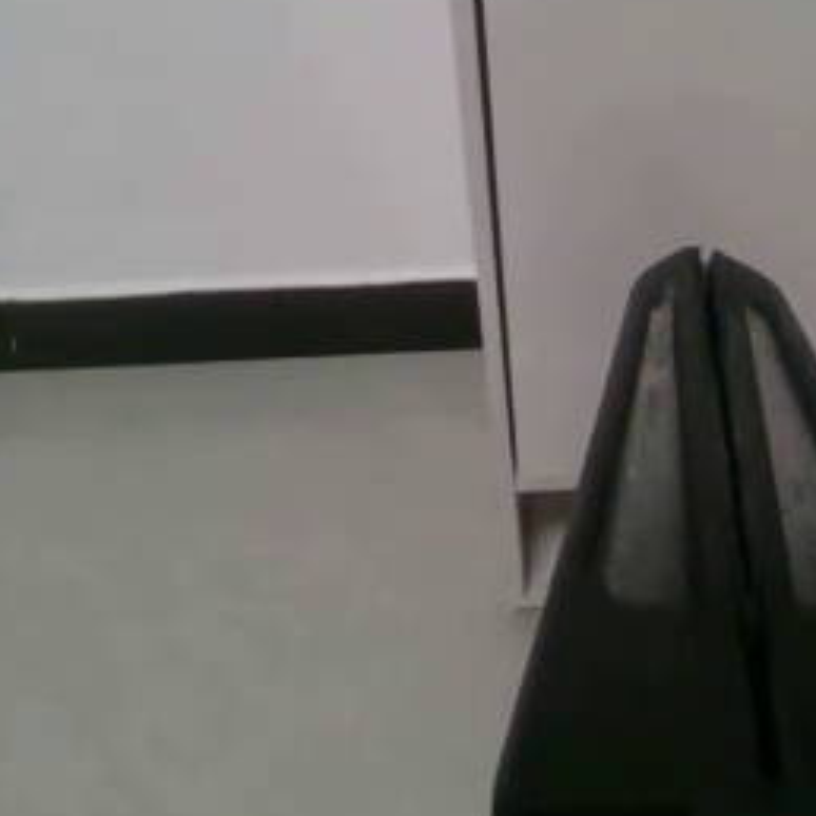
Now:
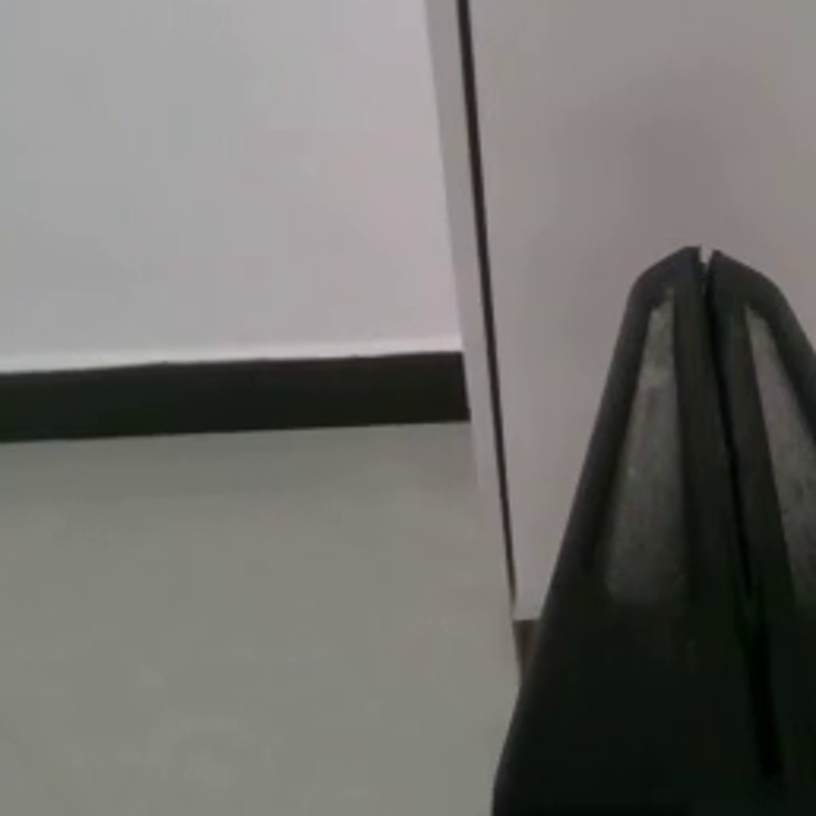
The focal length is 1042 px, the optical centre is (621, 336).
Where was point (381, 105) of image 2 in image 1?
[393, 43]
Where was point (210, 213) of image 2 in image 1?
[237, 146]
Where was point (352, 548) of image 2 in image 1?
[368, 457]
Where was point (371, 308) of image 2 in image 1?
[383, 237]
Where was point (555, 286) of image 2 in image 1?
[554, 154]
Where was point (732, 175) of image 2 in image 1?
[703, 53]
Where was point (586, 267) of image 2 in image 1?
[581, 137]
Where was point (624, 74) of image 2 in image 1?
out of view
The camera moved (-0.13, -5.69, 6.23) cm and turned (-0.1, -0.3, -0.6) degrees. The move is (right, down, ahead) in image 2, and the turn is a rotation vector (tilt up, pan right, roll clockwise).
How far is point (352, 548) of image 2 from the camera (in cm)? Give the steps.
Match in image 1: (368, 457)
Lens distortion: small
With the camera's turn undone = (368, 457) rotated by (0.1, 0.3, 0.6) degrees = (373, 452)
Shift in y = 452 − 548 = -96 px
Pixels from centre = 452 − 336 = 116 px
Depth = (focal length × move down − pixels from centre × move ahead) ÷ shift = (1042 × (-5.69) − 116 × 6.23) ÷ (-96) = (-5928.98 − 722.68) ÷ (-96) = -6651.66 ÷ (-96) = 69.3 cm
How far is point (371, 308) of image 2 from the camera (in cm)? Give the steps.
Match in image 1: (383, 237)
Lens distortion: small
With the camera's turn undone = (383, 237) rotated by (0.1, 0.3, 0.6) degrees = (390, 233)
Shift in y = 233 − 308 = -75 px
Pixels from centre = 233 − 336 = -103 px
Depth = (focal length × move down − pixels from centre × move ahead) ÷ shift = (1042 × (-5.69) − (-103) × 6.23) ÷ (-75) = (-5928.98 − (-641.69)) ÷ (-75) = -5287.29 ÷ (-75) = 70.5 cm
